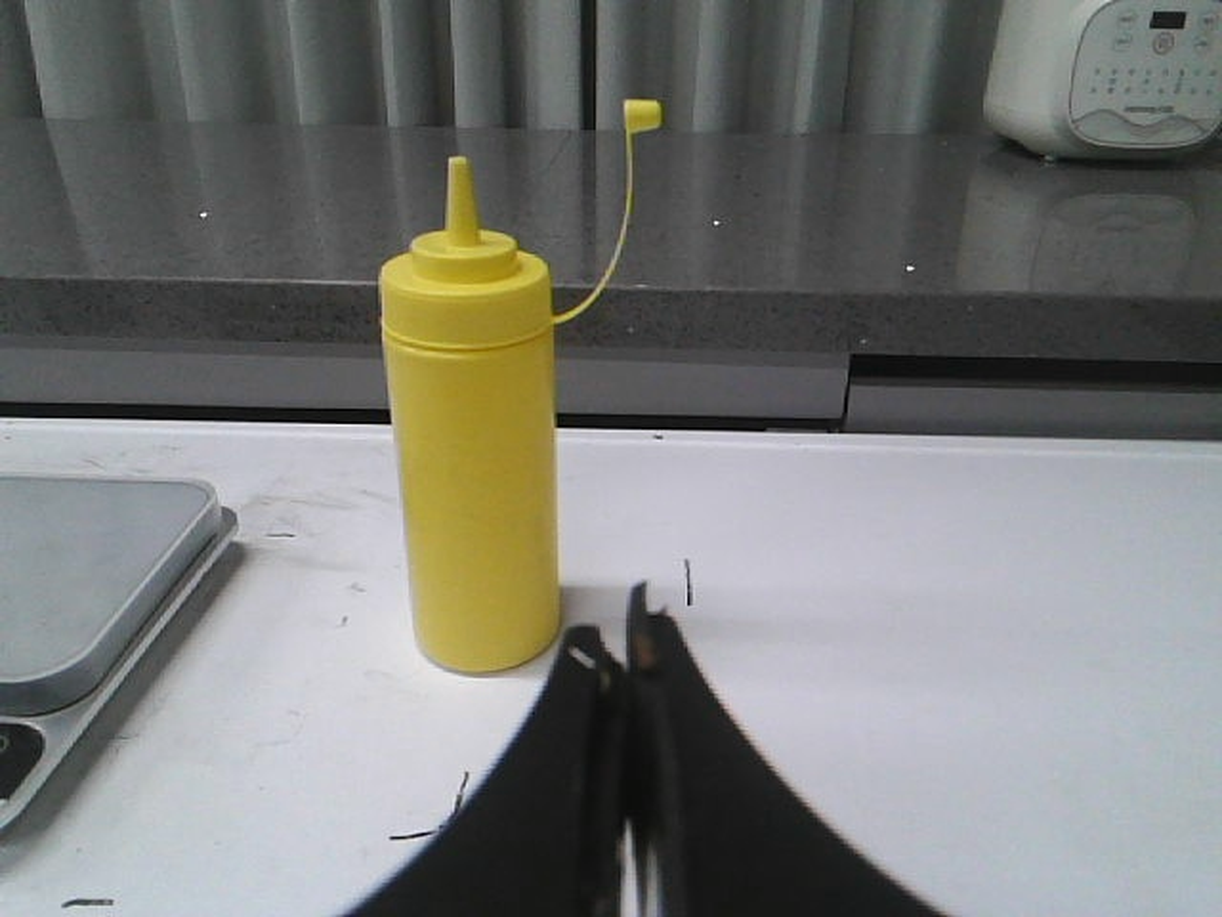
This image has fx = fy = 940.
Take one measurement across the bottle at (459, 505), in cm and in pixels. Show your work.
True size ~ 17.6 cm
Opposite edges: (433, 661), (506, 235)
Size in pixels = sqrt((506 - 433)**2 + (661 - 235)**2) = 432 px
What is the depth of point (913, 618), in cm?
42.6
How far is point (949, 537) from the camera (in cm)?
48.6
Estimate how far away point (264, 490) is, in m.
0.527
